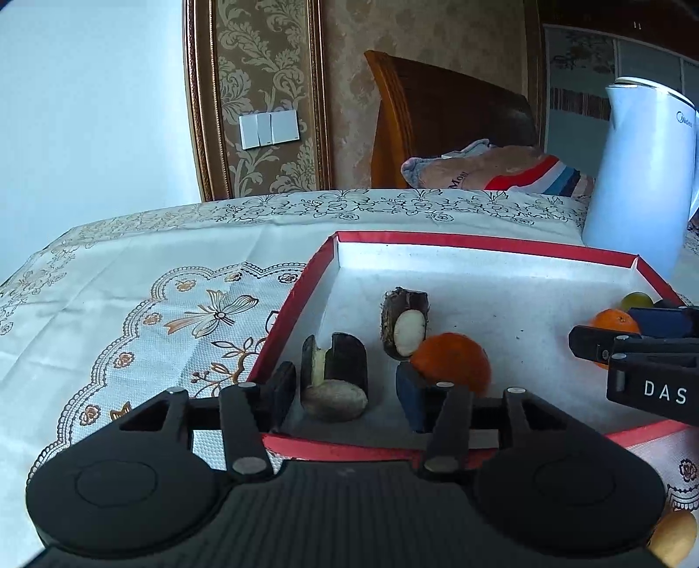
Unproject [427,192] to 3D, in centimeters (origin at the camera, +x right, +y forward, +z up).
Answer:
(13.0, 49.8, 15.8)

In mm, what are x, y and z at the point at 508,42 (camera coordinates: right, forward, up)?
(1131, 1574, 1731)

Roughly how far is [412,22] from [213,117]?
97.8 centimetres

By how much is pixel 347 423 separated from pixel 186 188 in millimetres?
744

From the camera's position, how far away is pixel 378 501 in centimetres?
5.0

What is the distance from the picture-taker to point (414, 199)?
0.47 m

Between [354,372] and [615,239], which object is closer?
[354,372]

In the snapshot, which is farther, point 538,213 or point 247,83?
point 247,83

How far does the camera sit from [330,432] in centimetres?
15.1

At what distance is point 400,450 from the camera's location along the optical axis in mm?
112

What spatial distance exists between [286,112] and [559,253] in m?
0.78

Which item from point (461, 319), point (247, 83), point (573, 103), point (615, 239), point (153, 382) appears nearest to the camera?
point (153, 382)

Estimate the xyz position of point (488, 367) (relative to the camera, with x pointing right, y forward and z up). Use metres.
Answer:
(0.073, 0.154, -0.039)

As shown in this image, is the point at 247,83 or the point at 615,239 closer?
the point at 615,239

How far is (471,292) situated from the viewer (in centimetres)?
24.9

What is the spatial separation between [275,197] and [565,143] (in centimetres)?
345.1

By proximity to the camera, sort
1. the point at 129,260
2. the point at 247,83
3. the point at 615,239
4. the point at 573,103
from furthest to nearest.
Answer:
the point at 573,103
the point at 247,83
the point at 129,260
the point at 615,239

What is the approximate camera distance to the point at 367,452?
0.11 metres

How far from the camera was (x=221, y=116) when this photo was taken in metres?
0.67

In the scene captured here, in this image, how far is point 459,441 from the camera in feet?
0.22

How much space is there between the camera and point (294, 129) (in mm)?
822

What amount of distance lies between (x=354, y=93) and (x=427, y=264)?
3.110 ft

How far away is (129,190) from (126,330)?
60.6cm
